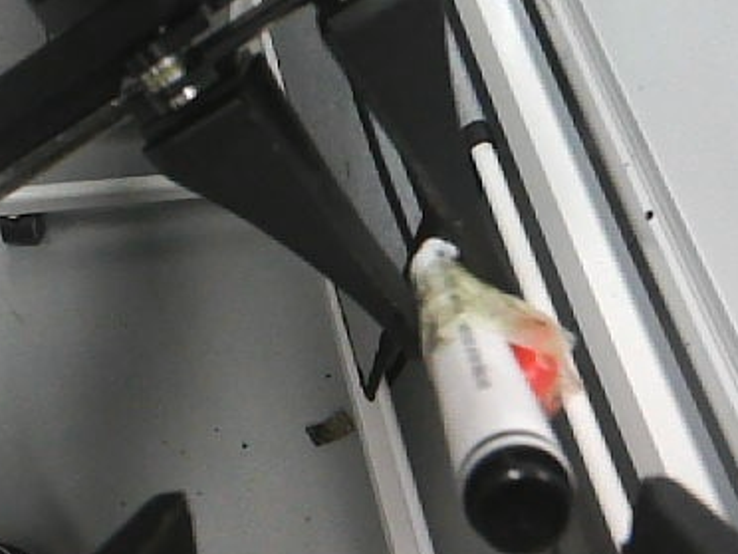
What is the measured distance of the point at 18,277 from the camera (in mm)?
1208

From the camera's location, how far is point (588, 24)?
327mm

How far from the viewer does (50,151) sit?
0.612ft

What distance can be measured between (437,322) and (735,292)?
133mm

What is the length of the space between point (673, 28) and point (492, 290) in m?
0.143

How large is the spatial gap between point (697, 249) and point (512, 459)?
182mm

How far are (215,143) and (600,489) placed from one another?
242mm

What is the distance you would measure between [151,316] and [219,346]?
0.296 ft

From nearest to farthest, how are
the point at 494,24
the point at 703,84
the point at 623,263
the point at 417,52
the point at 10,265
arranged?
the point at 417,52 < the point at 703,84 < the point at 623,263 < the point at 494,24 < the point at 10,265

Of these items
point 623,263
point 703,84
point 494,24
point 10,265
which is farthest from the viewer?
point 10,265

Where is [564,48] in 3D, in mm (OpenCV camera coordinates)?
(69, -80, 340)

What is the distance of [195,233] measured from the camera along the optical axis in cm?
127.3

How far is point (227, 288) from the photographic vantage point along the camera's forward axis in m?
1.237

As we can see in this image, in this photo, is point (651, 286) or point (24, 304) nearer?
point (651, 286)

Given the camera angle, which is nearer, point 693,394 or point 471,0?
point 693,394

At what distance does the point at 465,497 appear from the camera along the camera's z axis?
125 mm

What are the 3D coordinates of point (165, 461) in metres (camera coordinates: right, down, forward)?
(-0.229, 0.208, 1.109)

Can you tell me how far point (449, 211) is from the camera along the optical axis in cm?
18.9

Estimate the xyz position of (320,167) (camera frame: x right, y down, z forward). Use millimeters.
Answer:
(-9, -21, 185)

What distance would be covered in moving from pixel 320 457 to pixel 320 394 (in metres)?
0.082

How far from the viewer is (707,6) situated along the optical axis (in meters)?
0.269

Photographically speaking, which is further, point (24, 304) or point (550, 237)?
point (24, 304)

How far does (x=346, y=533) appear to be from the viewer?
3.584ft
